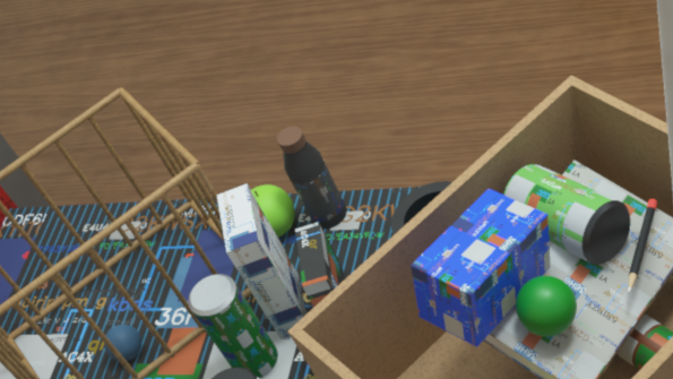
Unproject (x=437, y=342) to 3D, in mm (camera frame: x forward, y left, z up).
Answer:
(1273, -108, -164)

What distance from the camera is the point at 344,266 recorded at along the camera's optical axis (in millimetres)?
1390

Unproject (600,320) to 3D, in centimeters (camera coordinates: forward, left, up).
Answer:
(112.2, -25.1, -12.5)

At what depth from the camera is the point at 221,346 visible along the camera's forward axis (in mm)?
1276

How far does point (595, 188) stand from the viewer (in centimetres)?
119.5

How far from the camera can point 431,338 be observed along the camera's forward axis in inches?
49.85

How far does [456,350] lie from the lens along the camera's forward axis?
125.8cm

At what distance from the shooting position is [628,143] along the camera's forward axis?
121.3 cm

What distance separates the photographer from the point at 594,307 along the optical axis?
1129mm

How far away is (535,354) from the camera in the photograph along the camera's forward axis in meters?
1.109

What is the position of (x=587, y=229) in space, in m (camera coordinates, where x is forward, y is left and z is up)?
(1.114, -0.237, -0.037)

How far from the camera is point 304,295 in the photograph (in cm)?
136.8
